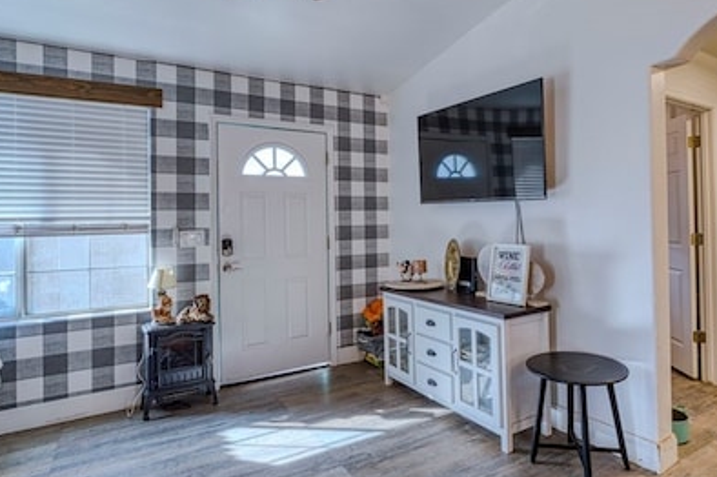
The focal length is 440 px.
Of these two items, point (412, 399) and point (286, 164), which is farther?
point (286, 164)

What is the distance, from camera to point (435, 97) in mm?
3492

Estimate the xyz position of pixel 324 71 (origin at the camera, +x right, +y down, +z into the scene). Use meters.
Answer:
(-0.25, -1.35, 3.54)

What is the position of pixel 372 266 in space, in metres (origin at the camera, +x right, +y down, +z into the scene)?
(0.16, 0.25, 4.18)

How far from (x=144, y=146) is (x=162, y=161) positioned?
15 cm

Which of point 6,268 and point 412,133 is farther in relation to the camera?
point 412,133

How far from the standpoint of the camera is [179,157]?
132 inches

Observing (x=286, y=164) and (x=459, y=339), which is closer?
(x=459, y=339)

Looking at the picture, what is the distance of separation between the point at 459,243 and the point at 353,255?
1.08 metres

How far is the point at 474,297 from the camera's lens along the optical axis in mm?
2906

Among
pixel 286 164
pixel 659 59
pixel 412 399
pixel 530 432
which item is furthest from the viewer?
pixel 286 164

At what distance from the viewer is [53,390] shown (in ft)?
10.1

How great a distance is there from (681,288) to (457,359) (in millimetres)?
1927

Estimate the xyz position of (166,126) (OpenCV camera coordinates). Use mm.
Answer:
(-1363, -820, 3303)

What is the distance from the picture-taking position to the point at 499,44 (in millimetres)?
2865

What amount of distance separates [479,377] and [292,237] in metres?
1.94

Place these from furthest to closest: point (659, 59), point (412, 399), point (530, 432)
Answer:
point (412, 399)
point (530, 432)
point (659, 59)

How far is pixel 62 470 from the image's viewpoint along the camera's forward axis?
98.8 inches

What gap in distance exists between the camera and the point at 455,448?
2.47 m

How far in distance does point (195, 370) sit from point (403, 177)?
88.9 inches

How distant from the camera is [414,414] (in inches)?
115

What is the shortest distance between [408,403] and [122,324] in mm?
2038

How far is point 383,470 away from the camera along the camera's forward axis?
230 centimetres
